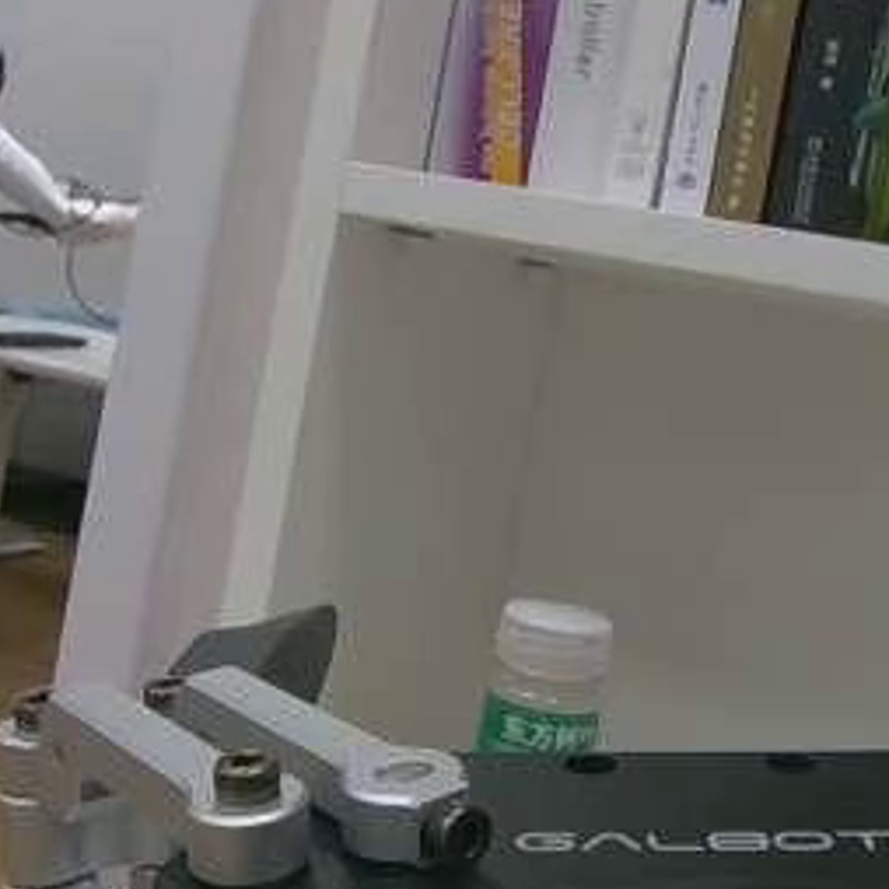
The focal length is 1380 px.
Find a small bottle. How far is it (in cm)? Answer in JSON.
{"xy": [551, 673], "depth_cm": 46.6}
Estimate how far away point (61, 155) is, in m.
4.58
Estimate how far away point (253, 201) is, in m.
0.77
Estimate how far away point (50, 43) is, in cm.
453.0
